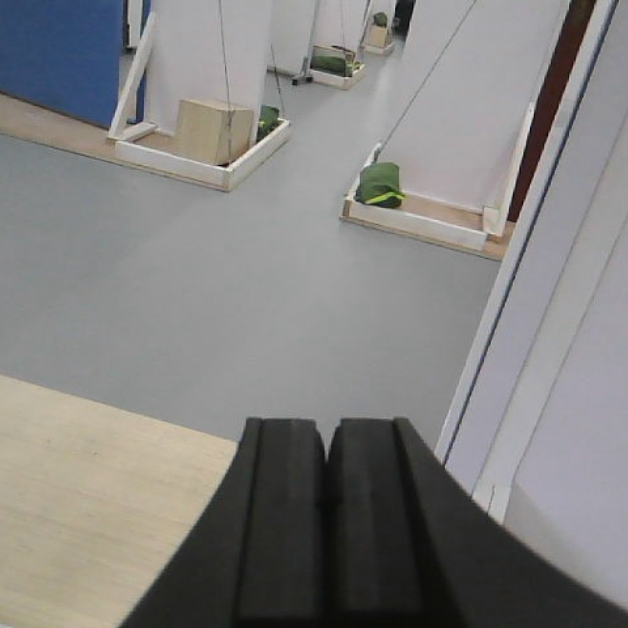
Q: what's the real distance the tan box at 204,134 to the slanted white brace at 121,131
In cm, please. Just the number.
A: 52.9
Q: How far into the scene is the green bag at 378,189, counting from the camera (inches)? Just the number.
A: 112.5
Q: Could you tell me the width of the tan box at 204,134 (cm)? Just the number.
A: 27.0
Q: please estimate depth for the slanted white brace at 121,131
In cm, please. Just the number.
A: 314.8
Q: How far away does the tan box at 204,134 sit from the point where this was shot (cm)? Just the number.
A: 288.3
